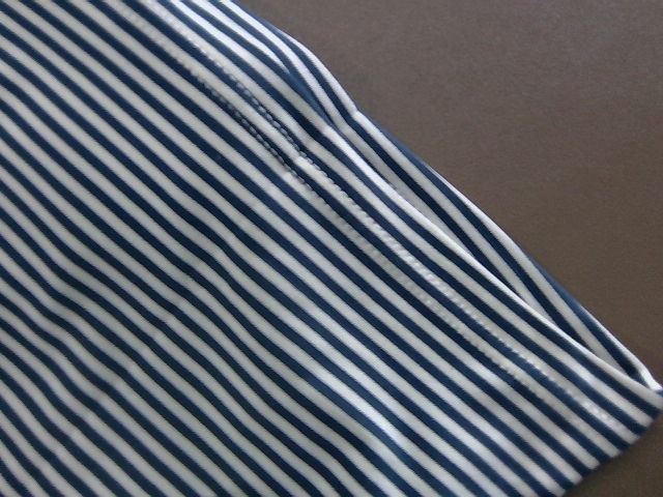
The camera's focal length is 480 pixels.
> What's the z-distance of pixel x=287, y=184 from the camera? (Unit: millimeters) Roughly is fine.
150 millimeters
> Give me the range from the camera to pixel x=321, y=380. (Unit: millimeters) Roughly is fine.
143 millimeters
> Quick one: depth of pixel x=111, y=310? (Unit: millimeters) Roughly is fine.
149 millimeters
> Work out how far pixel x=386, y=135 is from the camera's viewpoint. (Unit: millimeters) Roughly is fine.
153 millimeters
